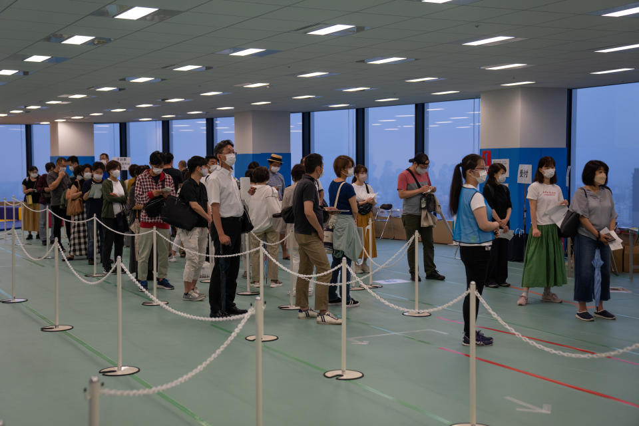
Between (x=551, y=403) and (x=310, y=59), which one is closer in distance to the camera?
(x=551, y=403)

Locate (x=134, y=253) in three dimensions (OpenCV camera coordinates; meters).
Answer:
(-2.68, 0.59, 9.47)

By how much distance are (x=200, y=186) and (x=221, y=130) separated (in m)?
16.3

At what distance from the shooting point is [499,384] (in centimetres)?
487

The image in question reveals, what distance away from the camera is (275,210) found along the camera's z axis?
332 inches

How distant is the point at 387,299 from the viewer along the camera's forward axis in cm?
827

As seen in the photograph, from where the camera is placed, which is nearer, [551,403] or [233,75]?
[551,403]

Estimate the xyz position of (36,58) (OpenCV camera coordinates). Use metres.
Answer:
(-4.49, -2.45, 10.34)

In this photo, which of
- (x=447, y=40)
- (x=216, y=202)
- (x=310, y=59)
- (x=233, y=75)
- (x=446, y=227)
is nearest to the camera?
(x=216, y=202)

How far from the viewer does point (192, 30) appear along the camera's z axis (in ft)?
26.2

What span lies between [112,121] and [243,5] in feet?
62.4

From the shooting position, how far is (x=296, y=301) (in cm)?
706

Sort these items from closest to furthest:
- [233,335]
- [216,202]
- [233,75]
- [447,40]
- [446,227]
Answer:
[233,335], [216,202], [447,40], [233,75], [446,227]

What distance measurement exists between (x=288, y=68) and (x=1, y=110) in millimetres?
12033

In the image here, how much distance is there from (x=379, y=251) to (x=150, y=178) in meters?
6.05

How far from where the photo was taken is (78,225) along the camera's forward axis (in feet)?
38.0

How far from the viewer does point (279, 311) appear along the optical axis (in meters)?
7.45

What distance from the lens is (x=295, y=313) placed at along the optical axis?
7.39 m

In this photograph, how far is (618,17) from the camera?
725 cm

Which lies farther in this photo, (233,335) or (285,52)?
(285,52)

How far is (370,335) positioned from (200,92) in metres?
10.1

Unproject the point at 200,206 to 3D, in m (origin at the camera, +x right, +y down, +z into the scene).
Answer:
(-1.42, -0.08, 7.80)

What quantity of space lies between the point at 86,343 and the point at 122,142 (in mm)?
21269
